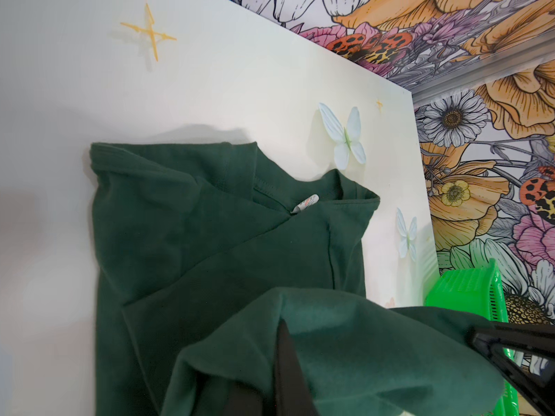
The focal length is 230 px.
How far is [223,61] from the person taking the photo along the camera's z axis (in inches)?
7.76

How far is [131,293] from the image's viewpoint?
5.27 inches

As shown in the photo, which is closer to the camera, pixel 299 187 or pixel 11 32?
pixel 11 32

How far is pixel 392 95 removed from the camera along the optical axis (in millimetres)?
469

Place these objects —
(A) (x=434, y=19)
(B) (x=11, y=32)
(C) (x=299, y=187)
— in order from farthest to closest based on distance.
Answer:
1. (A) (x=434, y=19)
2. (C) (x=299, y=187)
3. (B) (x=11, y=32)

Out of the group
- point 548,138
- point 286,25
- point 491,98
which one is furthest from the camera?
point 491,98

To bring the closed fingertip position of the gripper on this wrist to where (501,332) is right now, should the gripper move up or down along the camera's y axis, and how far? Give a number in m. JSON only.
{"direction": "down", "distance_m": 0.048}

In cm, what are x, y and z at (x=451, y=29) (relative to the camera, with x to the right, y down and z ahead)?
(25.6, -24.6, 34.2)

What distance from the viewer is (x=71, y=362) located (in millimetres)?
118

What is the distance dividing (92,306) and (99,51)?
0.139 m

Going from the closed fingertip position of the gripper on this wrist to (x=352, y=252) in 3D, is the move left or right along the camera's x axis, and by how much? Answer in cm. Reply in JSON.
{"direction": "right", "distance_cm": 9.3}

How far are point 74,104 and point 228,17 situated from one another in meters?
0.152

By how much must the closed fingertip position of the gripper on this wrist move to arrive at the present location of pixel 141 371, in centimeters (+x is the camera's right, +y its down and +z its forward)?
(-7.6, 4.0, 3.7)

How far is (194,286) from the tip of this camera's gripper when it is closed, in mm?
81

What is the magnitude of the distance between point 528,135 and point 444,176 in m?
0.159

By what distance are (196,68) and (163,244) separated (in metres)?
0.129

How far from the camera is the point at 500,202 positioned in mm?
536

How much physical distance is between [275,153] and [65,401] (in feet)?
0.684

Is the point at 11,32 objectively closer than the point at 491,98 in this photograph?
Yes

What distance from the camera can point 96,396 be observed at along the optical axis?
0.403 ft

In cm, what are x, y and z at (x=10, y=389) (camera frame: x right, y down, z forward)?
(-12.0, 7.7, 10.4)

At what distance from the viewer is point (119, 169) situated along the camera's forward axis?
131 mm

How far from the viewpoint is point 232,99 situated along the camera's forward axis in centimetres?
20.1

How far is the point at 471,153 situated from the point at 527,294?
310mm

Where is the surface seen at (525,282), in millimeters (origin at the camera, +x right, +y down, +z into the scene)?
(536, 151, 525)

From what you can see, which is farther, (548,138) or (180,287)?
(548,138)

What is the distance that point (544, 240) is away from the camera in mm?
497
